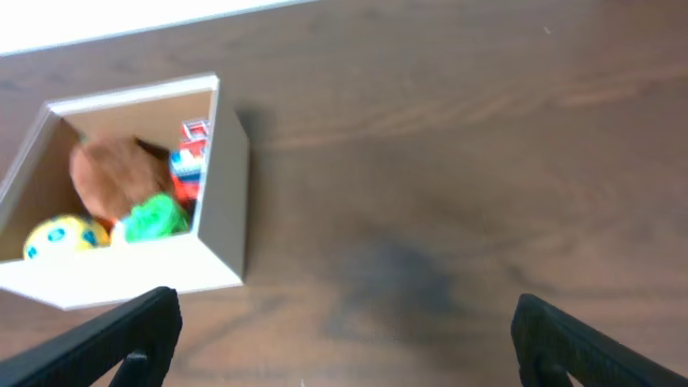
What lateral correction lines the TCP up with the lettered ball?
Answer:
Left 23.1 centimeters.
If I'm looking through this camera, how far away is the lettered ball?
Answer:
Approximately 29.1 centimeters.
